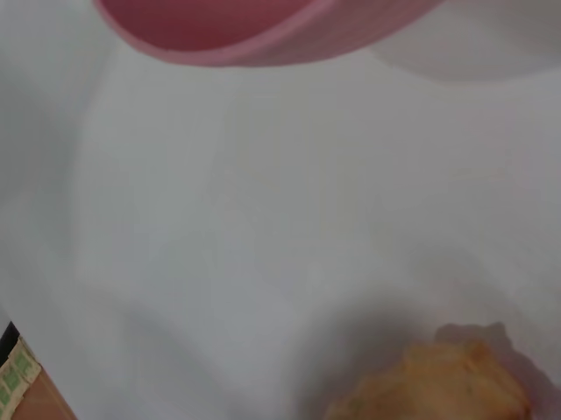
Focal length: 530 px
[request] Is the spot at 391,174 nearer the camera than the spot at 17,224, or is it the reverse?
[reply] spot at 391,174
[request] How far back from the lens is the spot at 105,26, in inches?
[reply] 12.2
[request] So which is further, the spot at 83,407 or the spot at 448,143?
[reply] spot at 83,407
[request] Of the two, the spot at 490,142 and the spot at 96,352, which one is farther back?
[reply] spot at 96,352
